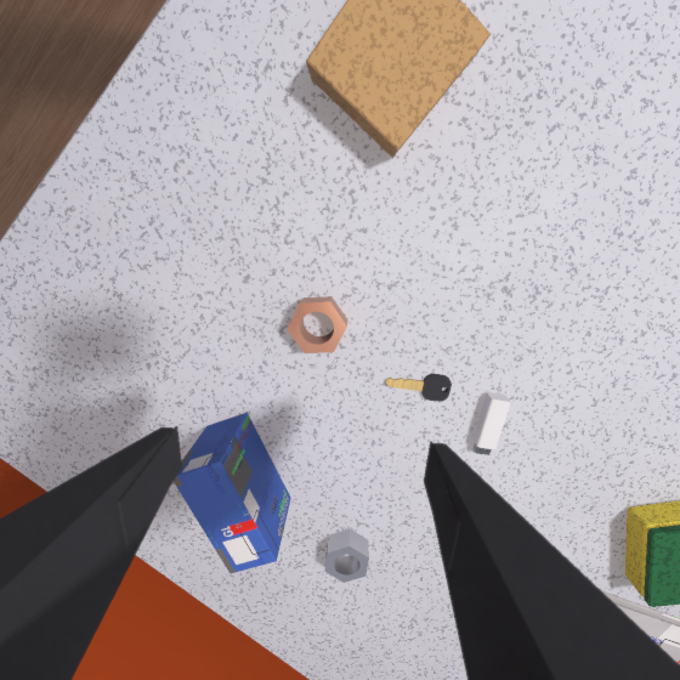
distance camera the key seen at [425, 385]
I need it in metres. Around 0.248 meters
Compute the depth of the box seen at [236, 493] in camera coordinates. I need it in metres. Around 0.215 meters
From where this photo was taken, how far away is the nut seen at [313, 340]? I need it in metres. Around 0.233 meters
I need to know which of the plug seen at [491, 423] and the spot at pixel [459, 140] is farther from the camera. The plug seen at [491, 423]
